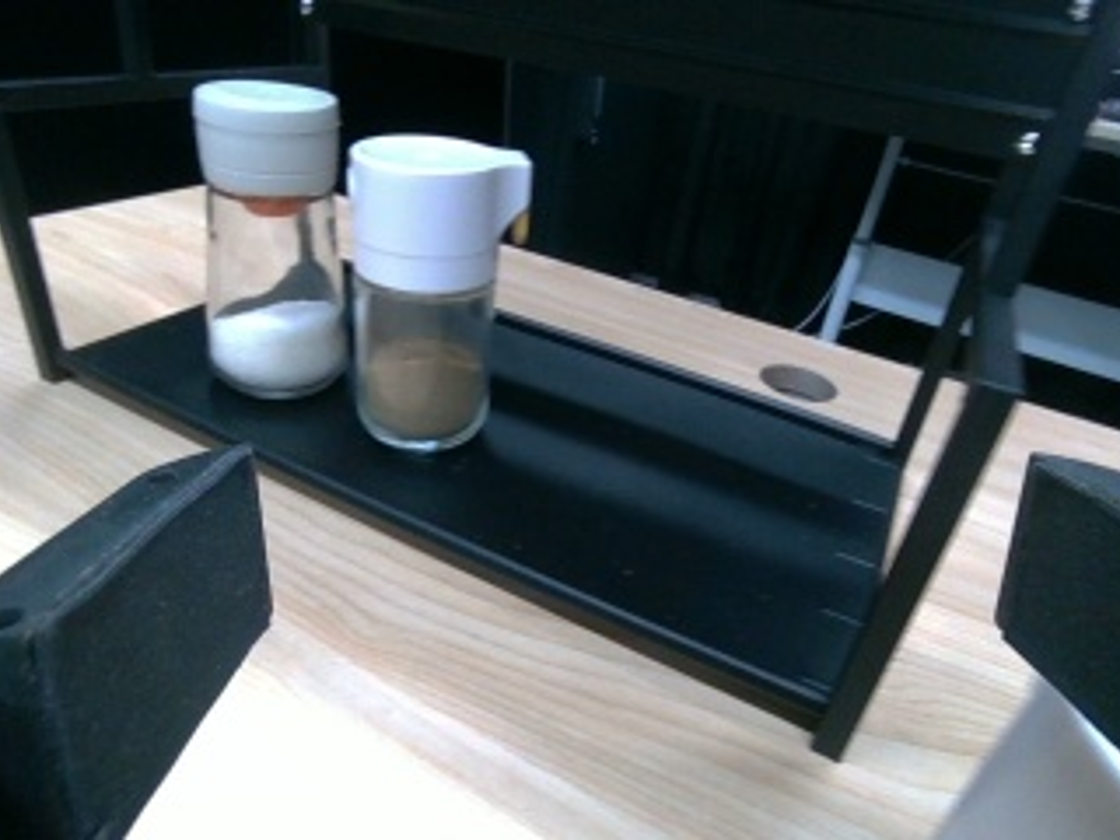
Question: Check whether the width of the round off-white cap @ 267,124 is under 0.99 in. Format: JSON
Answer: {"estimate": false}

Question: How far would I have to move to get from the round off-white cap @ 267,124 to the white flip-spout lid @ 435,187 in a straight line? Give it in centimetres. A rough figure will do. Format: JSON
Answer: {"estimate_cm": 8}

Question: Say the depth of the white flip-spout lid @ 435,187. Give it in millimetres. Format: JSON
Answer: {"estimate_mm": 278}

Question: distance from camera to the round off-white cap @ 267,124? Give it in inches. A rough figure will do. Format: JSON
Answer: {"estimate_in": 12}

